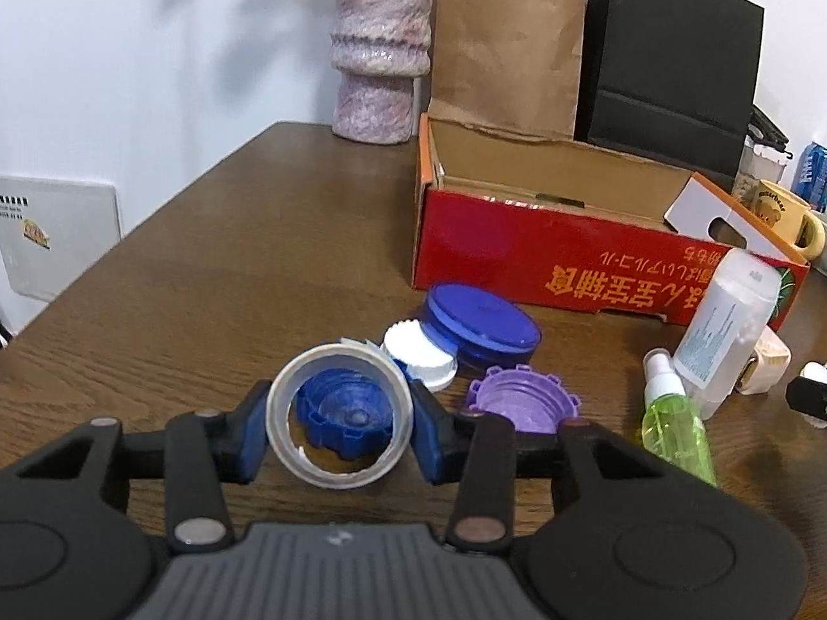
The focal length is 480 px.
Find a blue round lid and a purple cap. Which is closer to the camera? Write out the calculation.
Blue round lid: at (472, 323), depth: about 22.9 cm
Purple cap: at (529, 398), depth: about 19.8 cm
Compare the depths: 19.8 < 22.9
Closer to the camera: purple cap
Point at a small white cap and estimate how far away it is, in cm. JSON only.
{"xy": [660, 378], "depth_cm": 20.2}
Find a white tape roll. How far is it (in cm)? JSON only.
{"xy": [369, 360], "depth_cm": 13.9}
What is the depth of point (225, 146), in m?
0.768
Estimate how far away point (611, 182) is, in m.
0.456
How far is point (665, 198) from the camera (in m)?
0.450
